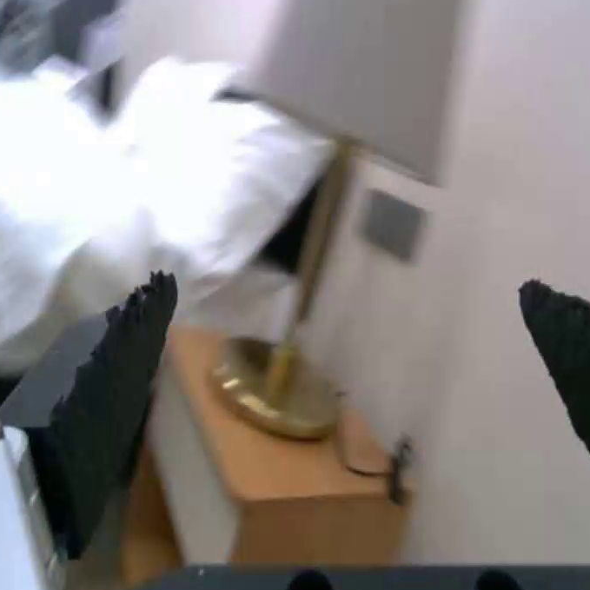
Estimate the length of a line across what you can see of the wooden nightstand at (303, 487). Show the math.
True span: about 46.0 cm
Edges: (151, 453), (405, 510)
Span in the image = sqrt((405 - 151)^2 + (510 - 453)^2) = 260 px
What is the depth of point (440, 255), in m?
0.831
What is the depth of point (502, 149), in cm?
75.4
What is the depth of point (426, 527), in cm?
76.6
